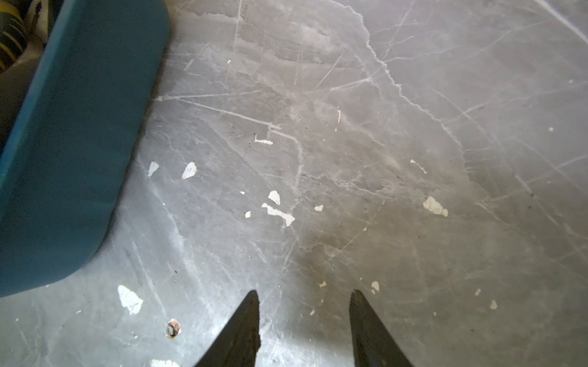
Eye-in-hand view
From where this photo was taken, how far away is point (375, 179)? (in cm) No need to be exact.
Answer:
Its depth is about 14 centimeters.
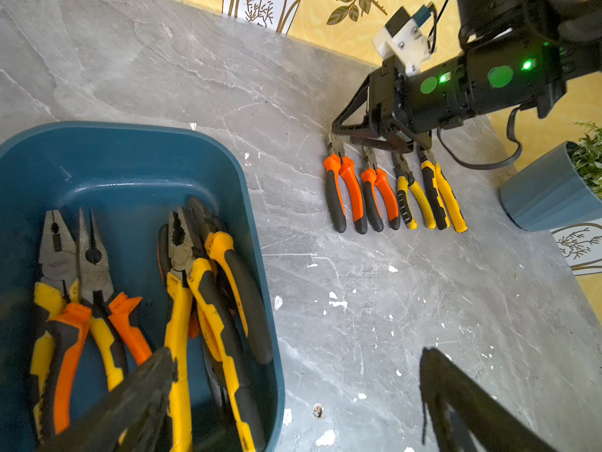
From where this photo was taken, how far away is point (391, 116)? (in cm) No need to be exact.
Answer:
Its depth is about 23 centimeters.
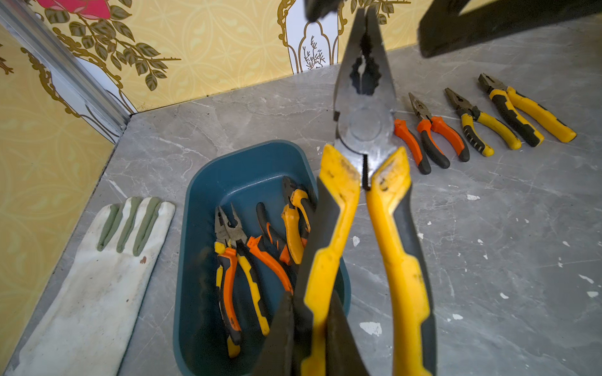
From where this photo was taken, how far away is point (164, 170)? (in cm) No need to be exact.
Answer:
Its depth is about 41 centimeters.
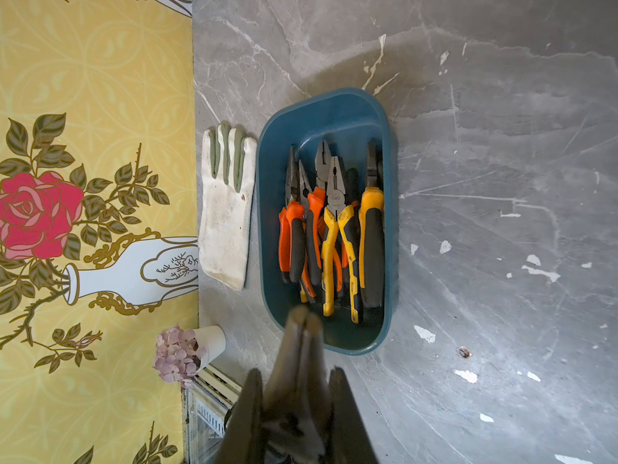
From where this photo was taken, how far away is point (232, 94)? (in cm) No need to be exact.
Answer:
Its depth is about 43 centimeters.
